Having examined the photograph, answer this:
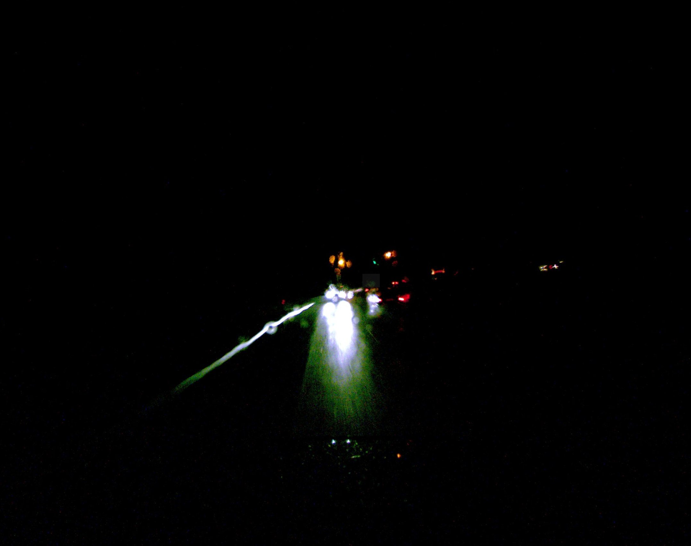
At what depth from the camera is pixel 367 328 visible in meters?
11.1

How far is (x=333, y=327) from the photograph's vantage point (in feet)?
38.3

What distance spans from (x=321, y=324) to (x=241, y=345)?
16.4ft

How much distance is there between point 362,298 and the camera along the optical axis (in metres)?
34.2

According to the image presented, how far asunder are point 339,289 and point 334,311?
14.6 metres

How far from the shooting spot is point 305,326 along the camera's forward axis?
12585mm

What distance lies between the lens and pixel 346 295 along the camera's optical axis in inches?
1288

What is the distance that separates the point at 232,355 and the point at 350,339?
11.5 feet

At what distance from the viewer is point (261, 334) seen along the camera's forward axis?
9877 mm

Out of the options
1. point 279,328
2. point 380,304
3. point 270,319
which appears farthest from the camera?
point 380,304

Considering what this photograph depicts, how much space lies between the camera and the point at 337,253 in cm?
8008

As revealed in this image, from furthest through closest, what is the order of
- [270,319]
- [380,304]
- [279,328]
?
[380,304] → [270,319] → [279,328]

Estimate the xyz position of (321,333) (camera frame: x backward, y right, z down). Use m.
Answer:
(-10.51, -0.86, 2.18)

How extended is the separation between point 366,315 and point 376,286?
96.6 feet

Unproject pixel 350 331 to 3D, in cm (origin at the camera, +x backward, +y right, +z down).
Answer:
(-1038, 18, 208)

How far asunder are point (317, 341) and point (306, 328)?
2.84 metres

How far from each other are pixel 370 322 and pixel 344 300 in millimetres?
18475

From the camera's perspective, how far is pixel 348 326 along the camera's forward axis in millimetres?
11706

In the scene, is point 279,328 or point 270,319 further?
point 270,319

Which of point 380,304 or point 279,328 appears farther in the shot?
point 380,304

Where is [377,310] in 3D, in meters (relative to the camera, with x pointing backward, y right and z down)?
(-17.48, 1.89, 2.20)

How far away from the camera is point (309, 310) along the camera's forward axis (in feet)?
68.5
